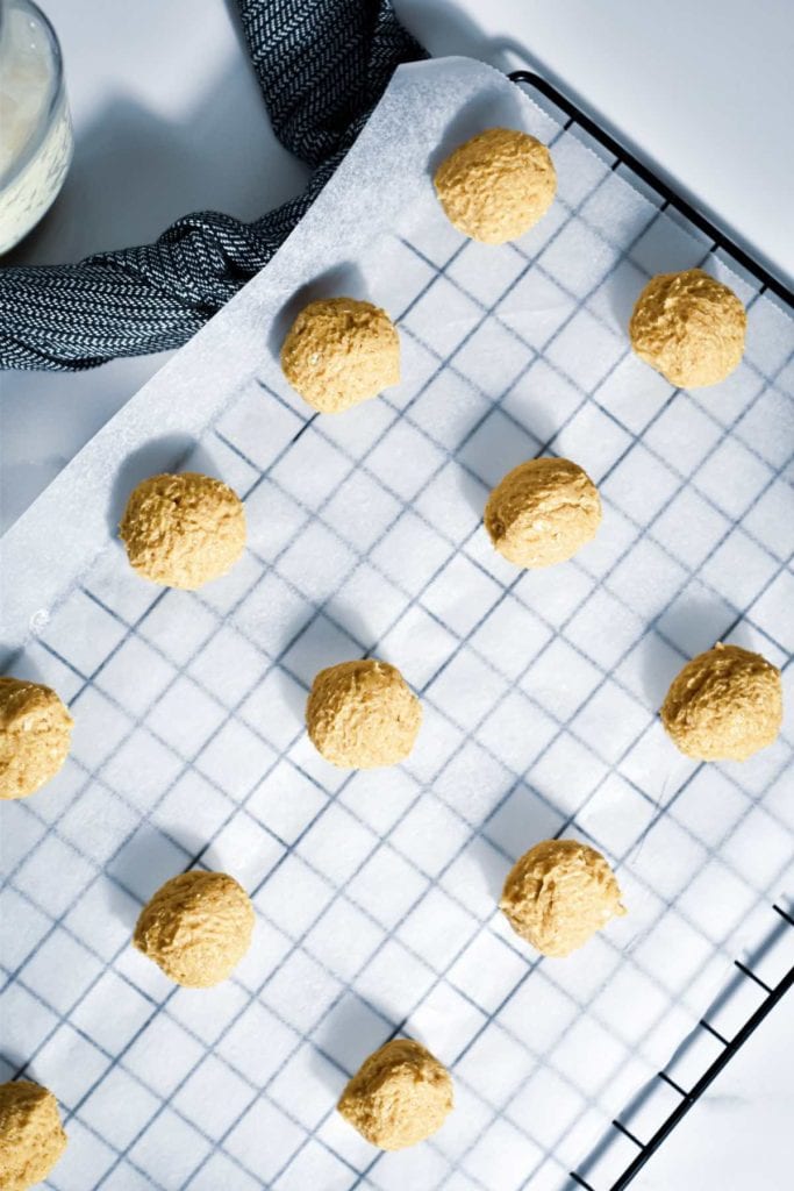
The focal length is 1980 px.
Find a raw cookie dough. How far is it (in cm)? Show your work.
Position in the image: (496, 185)
Edges: (445, 211), (550, 157)
Apparent size = √((550 - 445)² + (211 - 157)²) = 118 px
Physical size ≈ 4.0 cm
Depth = focal length × physical size / apparent size = 1980 × 4.0 / 118 = 67.1 cm
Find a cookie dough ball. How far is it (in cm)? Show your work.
Position in the image: (559, 896)
Edges: (510, 925), (608, 867)
Apparent size = √((608 - 510)² + (925 - 867)²) = 114 px
Physical size ≈ 3.8 cm
Depth = focal length × physical size / apparent size = 1980 × 3.8 / 114 = 66.0 cm
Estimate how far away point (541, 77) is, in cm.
69.7
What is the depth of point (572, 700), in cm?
68.8
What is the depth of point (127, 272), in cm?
67.2
